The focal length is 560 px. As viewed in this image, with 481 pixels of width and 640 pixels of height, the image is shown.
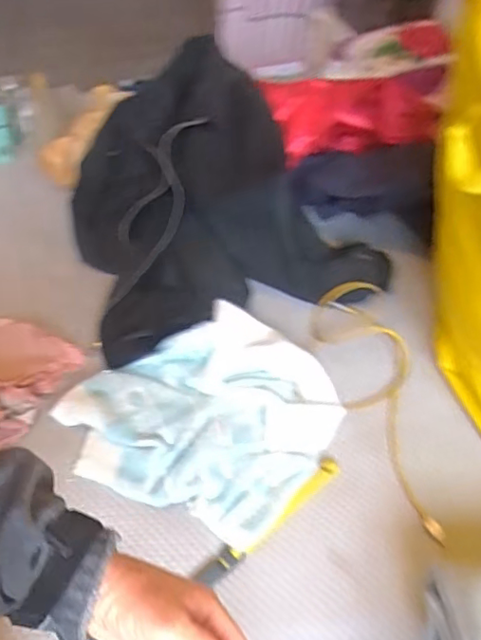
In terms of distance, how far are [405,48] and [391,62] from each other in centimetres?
4.6

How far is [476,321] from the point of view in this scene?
0.87 m

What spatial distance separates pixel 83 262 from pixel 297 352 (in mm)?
514

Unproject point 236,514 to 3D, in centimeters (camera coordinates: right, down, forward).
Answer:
(-0.9, 27.9, 78.4)

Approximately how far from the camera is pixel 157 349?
959 mm

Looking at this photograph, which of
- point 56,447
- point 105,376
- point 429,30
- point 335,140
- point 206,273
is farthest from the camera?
point 429,30

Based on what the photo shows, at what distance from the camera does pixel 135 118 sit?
130.0cm

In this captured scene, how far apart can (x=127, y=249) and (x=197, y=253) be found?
15.1cm

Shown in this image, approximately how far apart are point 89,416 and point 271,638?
0.42 metres

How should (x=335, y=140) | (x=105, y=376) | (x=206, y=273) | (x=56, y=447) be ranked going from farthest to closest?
(x=335, y=140)
(x=206, y=273)
(x=105, y=376)
(x=56, y=447)

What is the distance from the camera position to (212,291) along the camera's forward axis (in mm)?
1088

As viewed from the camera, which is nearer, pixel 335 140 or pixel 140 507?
pixel 140 507

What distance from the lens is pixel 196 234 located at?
1.12m

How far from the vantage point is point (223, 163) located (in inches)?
45.61

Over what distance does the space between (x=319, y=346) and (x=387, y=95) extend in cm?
53.3

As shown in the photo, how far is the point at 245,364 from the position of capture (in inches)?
38.14

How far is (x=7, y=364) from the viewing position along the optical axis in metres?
0.90

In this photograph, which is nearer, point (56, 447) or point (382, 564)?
point (382, 564)

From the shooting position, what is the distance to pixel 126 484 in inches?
31.78

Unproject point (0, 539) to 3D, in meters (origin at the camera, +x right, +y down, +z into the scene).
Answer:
(-0.142, 0.129, 0.307)

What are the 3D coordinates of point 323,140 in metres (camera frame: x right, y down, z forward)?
(0.166, -0.371, 1.229)

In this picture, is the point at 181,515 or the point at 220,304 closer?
the point at 181,515

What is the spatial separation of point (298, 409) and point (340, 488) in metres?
0.15
